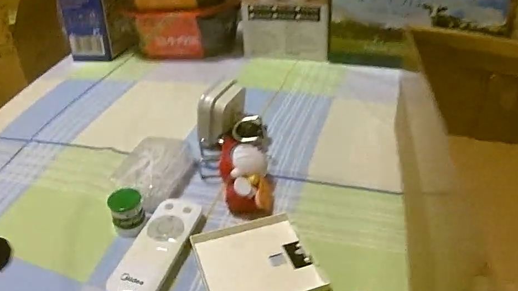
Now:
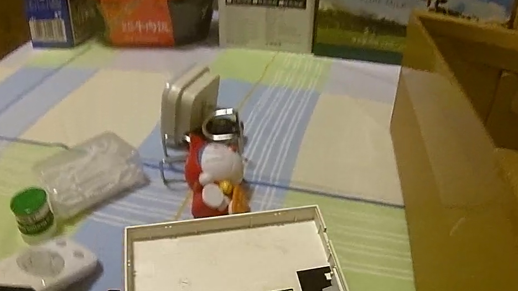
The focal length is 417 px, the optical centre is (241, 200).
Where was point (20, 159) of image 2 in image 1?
[74, 161]
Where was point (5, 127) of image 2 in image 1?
[57, 133]
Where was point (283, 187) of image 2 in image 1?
[301, 180]
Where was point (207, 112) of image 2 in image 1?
[236, 118]
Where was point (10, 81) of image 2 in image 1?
[56, 92]
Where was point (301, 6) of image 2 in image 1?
[316, 19]
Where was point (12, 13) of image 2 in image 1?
[43, 24]
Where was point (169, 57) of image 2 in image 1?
[200, 68]
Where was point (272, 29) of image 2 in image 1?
[291, 40]
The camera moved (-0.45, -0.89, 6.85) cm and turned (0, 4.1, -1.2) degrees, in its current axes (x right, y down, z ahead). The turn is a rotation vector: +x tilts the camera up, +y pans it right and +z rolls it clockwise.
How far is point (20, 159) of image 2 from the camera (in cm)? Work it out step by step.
Same point in image 1: (74, 161)
Lens distortion: too large to triangulate
Estimated depth: about 37.4 cm
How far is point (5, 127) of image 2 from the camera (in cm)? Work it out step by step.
Same point in image 1: (57, 133)
Lens distortion: too large to triangulate
Estimated depth: about 42.1 cm
